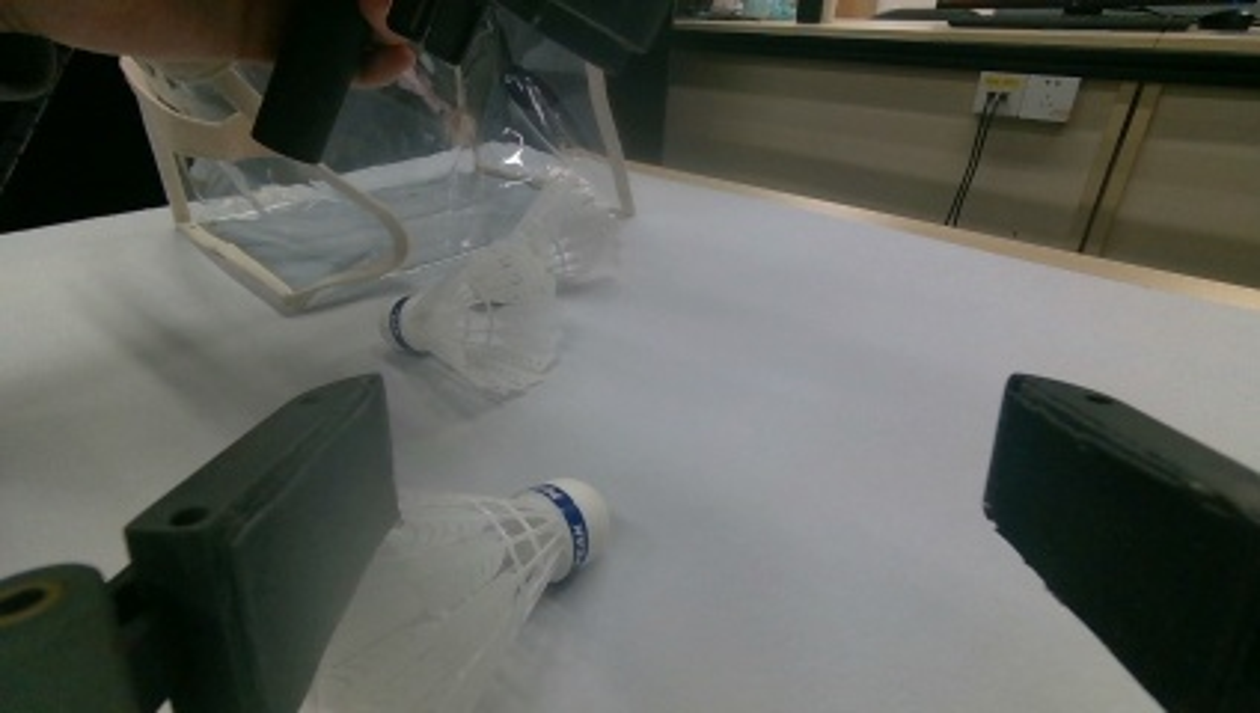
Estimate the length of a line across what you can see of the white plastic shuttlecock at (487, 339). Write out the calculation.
True size ≈ 5.5 cm
Edge pixels: (449, 276), (519, 390)
Size in the image = √((519 − 449)² + (390 − 276)²) = 134 px
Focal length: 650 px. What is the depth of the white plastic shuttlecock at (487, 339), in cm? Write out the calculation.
Depth = focal length × true size / size in the image = 650 × 5.5 / 134 = 26.7 cm
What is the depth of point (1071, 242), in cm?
135.3
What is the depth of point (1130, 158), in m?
1.24
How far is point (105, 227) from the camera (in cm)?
45.4
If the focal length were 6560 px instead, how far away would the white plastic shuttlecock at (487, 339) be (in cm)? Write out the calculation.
Depth = focal length × true size / size in the image = 6560 × 5.5 / 134 = 269.3 cm
